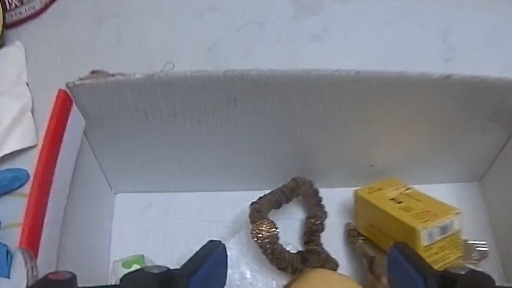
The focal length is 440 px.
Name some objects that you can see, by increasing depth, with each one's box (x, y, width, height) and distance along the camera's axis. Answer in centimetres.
1. brown hair scrunchie: [249, 177, 90, 99], 23.5 cm
2. yellow small box: [355, 179, 108, 90], 24.0 cm

